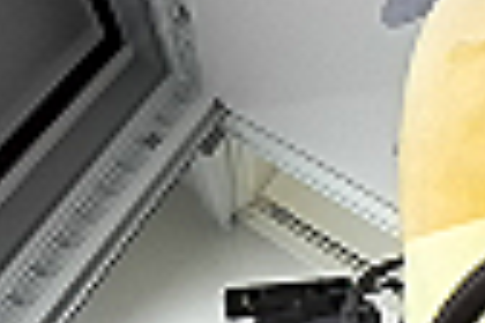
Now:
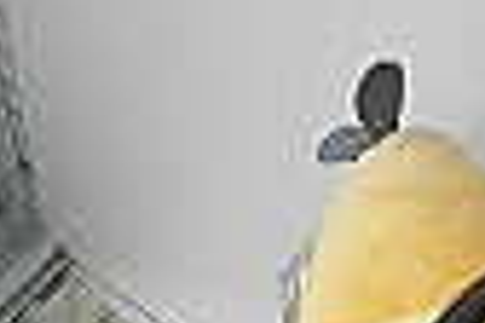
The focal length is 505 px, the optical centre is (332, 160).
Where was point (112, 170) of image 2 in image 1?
out of view
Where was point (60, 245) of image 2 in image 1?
[216, 95]
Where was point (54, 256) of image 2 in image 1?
[212, 107]
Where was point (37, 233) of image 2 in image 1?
[196, 88]
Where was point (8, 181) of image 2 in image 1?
[172, 39]
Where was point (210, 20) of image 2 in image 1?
out of view
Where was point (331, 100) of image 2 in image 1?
out of view
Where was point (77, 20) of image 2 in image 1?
out of view
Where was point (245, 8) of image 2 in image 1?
out of view
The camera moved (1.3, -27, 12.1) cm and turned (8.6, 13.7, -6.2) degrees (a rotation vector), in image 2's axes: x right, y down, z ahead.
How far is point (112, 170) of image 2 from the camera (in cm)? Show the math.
Match in image 1: out of view, so can't triangulate
Depth: about 96.1 cm
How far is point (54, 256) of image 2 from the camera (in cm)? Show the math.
Match in image 1: (212, 107)
Lens distortion: small
With the camera's turn undone = (212, 107) rotated by (-8.6, -13.7, 6.2) degrees = (78, 161)
Disparity in y = 161 - 256 = -95 px
Pixels from centre = 161 - 160 = 1 px
Depth = (focal length * move down - pixels from centre * move ahead) / disparity = (505 * (-27) - 1 * 12.1) / (-95) = (-13635 - 12.1) / (-95) = -13647.1 / (-95) = 143.7 cm
